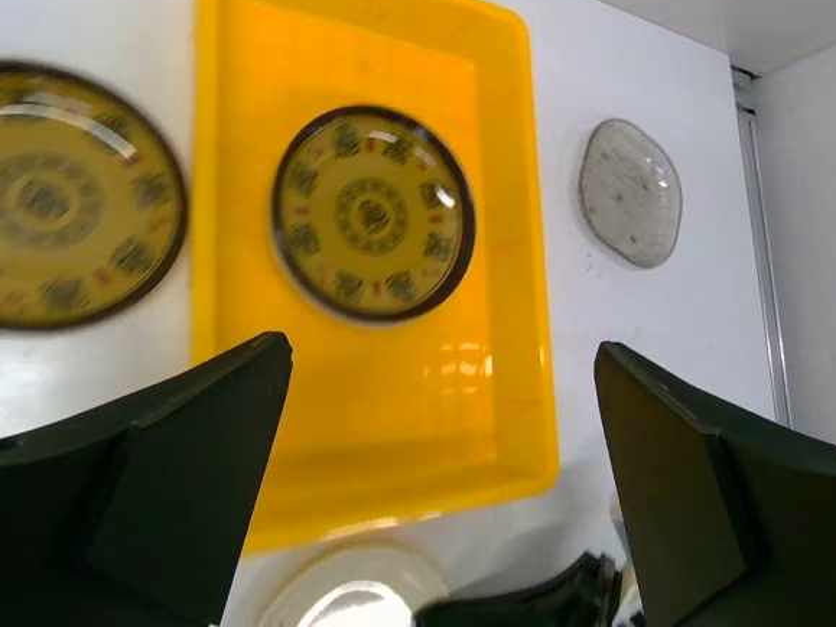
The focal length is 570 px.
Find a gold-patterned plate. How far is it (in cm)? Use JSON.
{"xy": [91, 179], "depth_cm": 32.8}
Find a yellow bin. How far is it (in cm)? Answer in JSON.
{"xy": [419, 418], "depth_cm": 42.2}
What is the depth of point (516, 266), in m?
0.447
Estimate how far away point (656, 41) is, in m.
0.659
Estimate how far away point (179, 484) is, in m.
0.095
